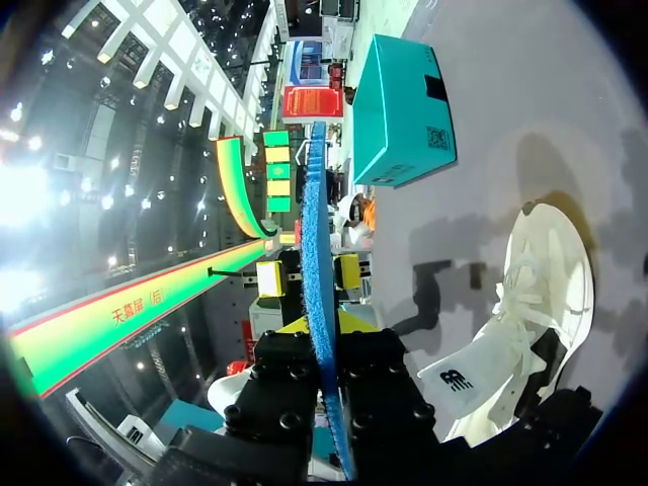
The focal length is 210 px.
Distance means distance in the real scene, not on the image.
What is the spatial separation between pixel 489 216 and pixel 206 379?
898.0 cm

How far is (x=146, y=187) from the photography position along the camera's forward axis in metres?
4.16

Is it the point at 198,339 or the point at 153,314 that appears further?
the point at 198,339

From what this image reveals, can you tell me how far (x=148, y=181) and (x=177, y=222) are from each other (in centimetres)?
168.6

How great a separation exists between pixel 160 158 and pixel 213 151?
2479 millimetres

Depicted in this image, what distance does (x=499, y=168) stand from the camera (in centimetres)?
21.6

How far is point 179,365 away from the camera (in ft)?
15.23

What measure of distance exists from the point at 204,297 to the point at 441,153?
8.04 m

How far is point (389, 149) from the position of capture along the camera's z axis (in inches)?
12.67

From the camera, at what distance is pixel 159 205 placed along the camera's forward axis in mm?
4697

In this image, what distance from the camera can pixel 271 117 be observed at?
779.6 centimetres

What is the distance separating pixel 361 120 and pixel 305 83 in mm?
7964

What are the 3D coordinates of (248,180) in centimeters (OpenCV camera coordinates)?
(-300.7, -205.9, 776.0)

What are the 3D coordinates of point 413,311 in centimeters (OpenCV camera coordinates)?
(23.0, 20.4, 50.6)

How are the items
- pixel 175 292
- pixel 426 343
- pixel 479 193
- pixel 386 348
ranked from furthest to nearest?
pixel 175 292 > pixel 426 343 > pixel 479 193 > pixel 386 348

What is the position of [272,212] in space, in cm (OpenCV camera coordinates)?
(-211.6, -86.4, 830.6)

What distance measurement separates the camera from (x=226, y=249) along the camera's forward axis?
788.0 centimetres

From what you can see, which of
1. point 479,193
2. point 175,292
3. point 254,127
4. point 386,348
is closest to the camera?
point 386,348

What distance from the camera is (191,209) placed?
6.07m

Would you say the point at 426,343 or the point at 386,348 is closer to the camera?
the point at 386,348

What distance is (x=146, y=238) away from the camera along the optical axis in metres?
4.28

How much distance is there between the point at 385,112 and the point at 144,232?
630.6 cm

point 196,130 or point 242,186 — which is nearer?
point 196,130
